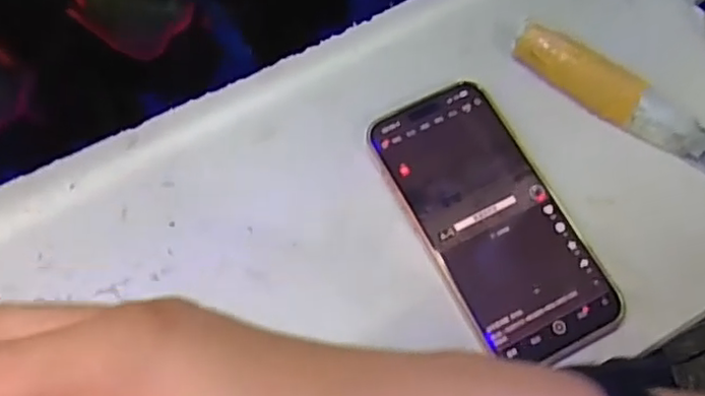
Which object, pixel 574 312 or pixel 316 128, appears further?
pixel 316 128

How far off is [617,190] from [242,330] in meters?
0.28

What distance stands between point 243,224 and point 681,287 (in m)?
0.25

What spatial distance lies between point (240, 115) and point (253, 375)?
276mm

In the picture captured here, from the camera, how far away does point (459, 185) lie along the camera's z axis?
37.6cm

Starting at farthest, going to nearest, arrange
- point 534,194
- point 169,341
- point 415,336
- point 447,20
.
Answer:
point 447,20 → point 534,194 → point 415,336 → point 169,341

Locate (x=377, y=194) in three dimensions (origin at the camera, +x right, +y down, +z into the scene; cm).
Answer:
(1.4, -0.2, 37.7)

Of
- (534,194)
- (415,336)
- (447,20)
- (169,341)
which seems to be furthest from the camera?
(447,20)

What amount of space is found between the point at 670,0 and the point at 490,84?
0.14m

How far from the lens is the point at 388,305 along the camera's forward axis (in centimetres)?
34.9

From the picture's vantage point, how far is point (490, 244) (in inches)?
14.37

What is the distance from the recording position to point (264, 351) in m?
0.17

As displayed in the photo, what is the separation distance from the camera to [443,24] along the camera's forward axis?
0.43 meters

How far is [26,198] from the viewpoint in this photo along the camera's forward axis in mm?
394

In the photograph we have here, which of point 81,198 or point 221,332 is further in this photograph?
point 81,198

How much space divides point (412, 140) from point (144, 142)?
0.16 m

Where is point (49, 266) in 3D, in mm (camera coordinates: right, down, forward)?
(-169, 38, 375)

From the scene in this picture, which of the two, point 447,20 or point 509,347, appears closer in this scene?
point 509,347

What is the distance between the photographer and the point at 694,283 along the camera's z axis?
0.37 m

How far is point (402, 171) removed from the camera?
380 mm

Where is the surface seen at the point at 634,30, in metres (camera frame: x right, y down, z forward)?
(0.180, -0.106, 0.421)

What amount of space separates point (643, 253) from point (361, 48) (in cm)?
21.0

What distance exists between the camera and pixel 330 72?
41.9 cm
